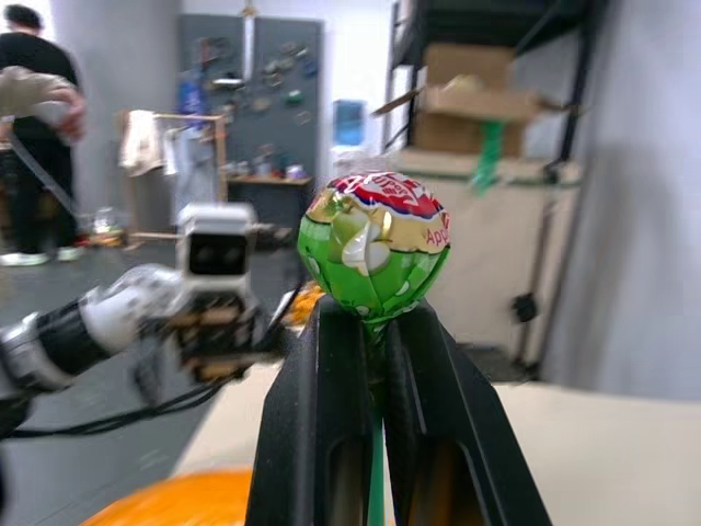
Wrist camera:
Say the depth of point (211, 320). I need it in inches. 11.9 in.
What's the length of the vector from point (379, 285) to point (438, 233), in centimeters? 1.4 cm.
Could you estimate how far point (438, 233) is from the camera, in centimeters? 7.5 cm.
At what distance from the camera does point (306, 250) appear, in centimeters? 7.7 cm.
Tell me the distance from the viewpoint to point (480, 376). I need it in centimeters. 6.7 cm.
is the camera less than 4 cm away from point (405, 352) Nope.
